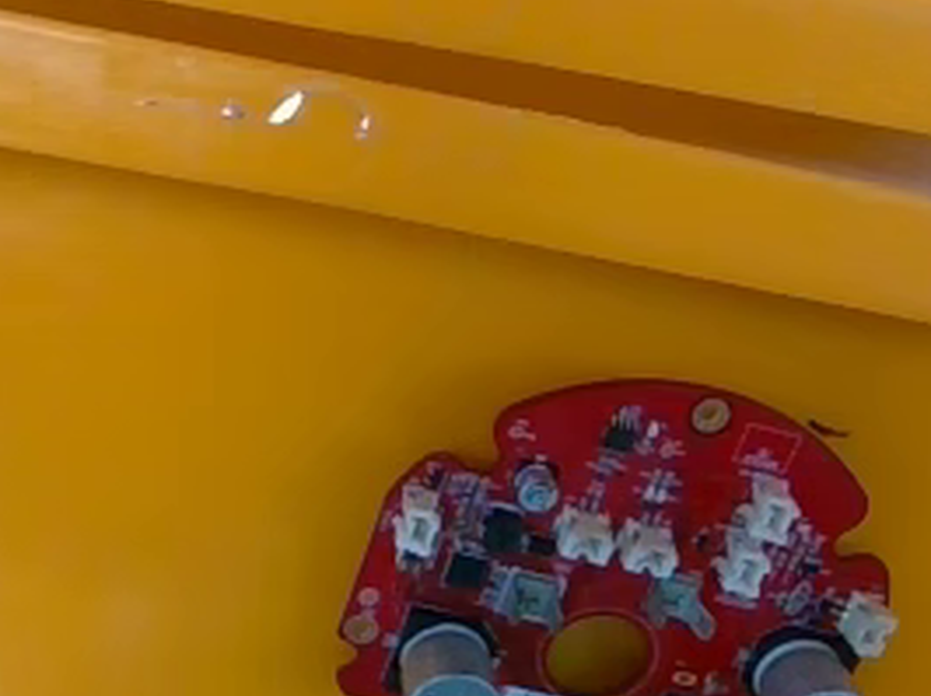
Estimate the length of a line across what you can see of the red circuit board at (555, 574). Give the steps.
Real size ≈ 7.1 cm
Edge pixels: (382, 508), (754, 651)
Size in pixels = √((754 - 382)² + (651 - 508)²) = 399 px
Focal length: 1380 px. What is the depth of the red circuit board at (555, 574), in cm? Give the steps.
Distance = focal length · real size / size in pixels = 1380 · 7.1 / 399 = 24.6 cm
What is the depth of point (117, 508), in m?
0.238
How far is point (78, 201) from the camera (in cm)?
22.2
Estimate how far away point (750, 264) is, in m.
0.163
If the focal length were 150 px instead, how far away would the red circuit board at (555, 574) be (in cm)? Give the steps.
Distance = focal length · real size / size in pixels = 150 · 7.1 / 399 = 2.7 cm
